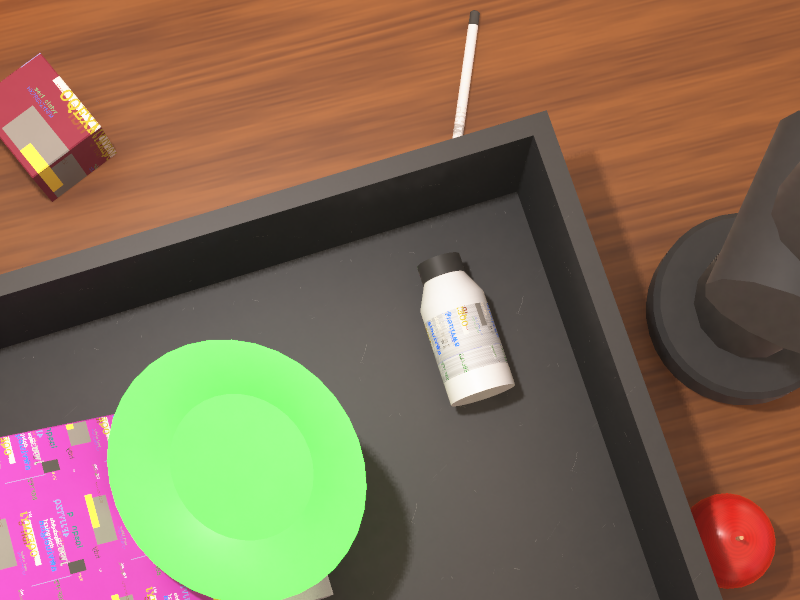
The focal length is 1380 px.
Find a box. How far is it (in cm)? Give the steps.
Location: (50, 128)
Edges: (6, 77), (85, 176)
Apparent span = sqrt((85 - 6)^2 + (176 - 77)^2) = 127 px
Real span ≈ 8.5 cm
Depth = focal length * real span / apparent span = 1380 * 8.5 / 127 = 92.4 cm
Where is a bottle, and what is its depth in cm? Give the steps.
Location: (462, 332)
Edges: (436, 256), (484, 398)
Apparent span = sqrt((484 - 436)^2 + (398 - 256)^2) = 150 px
Real span ≈ 9.9 cm
Depth = focal length * real span / apparent span = 1380 * 9.9 / 150 = 91.1 cm
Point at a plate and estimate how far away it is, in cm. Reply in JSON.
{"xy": [236, 471], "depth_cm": 82.3}
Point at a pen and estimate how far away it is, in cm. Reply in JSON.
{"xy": [466, 74], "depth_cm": 97.5}
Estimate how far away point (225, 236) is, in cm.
84.9
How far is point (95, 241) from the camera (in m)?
0.955
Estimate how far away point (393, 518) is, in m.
0.911
